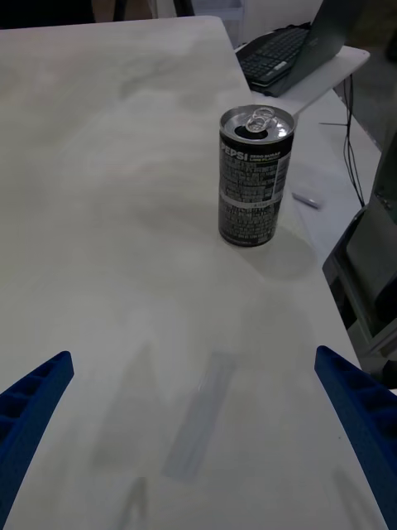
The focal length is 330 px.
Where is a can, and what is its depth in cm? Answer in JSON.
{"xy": [254, 151], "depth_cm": 21.4}
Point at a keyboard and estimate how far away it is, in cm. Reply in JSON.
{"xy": [277, 55], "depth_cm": 94.9}
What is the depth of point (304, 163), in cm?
172.8
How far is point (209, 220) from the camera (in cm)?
31.3
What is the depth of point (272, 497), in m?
0.174
